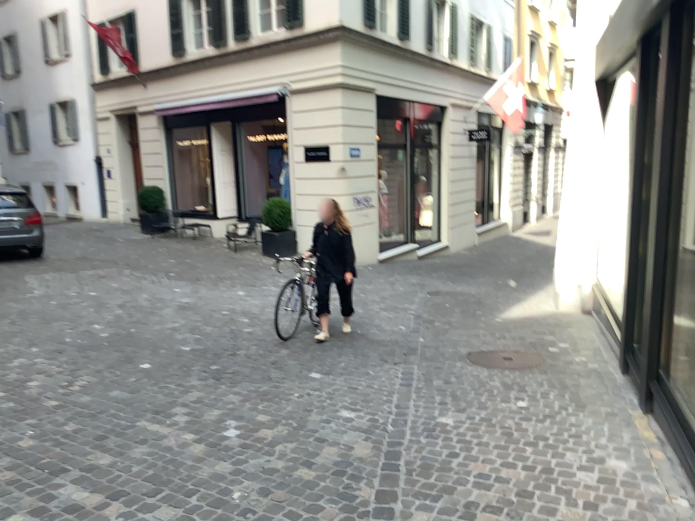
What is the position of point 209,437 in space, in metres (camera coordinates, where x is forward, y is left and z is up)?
(3.60, 0.83, -1.10)

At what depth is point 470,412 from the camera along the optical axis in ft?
13.2

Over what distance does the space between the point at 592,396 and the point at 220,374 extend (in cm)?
295

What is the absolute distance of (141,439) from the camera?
11.6 ft

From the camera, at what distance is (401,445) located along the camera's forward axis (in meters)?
3.53

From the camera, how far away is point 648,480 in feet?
9.66

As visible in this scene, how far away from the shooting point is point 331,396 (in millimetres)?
4434

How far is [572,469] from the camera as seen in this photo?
308cm

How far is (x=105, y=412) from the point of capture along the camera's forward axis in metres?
3.95

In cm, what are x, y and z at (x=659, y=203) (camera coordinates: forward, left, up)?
(369, -204, 37)

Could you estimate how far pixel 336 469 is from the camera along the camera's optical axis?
3189 millimetres

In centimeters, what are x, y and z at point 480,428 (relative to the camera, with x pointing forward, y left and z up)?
(372, -90, -109)

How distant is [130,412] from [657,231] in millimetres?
3732

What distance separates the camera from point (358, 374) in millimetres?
4996

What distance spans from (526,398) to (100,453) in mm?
2895
